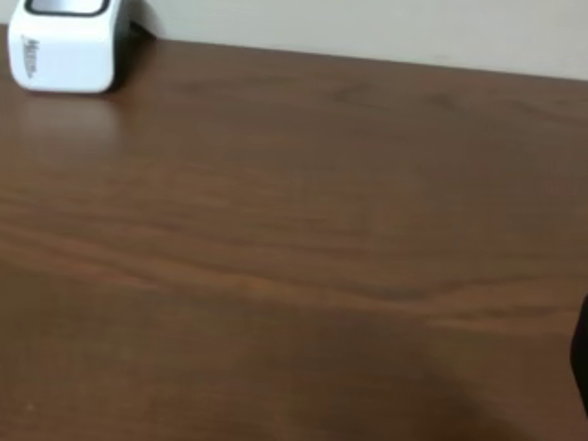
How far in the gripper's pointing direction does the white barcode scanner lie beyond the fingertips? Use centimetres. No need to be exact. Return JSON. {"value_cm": 40}
